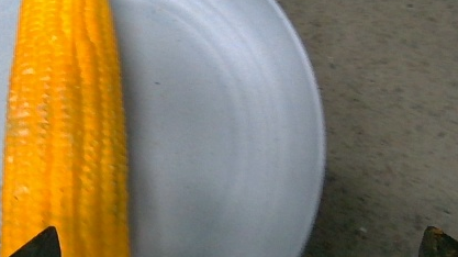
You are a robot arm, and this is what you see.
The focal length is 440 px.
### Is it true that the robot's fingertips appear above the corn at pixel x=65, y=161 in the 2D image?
No.

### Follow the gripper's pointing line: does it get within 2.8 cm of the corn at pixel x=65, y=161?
no

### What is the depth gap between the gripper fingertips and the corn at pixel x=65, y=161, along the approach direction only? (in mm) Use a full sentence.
The approach depth from the fingertips to the corn at pixel x=65, y=161 is about 59 mm.

